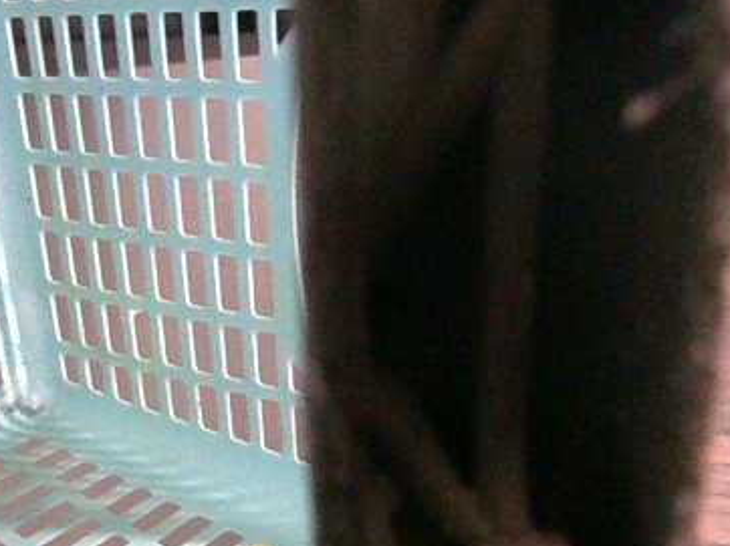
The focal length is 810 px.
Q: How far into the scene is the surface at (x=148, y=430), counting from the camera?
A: 13.1 in
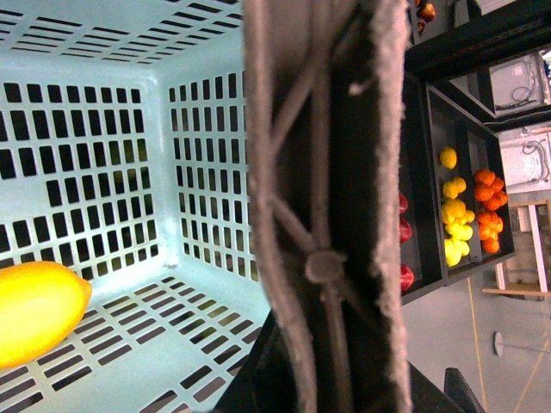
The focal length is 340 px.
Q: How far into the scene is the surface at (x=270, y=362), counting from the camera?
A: 2.4 in
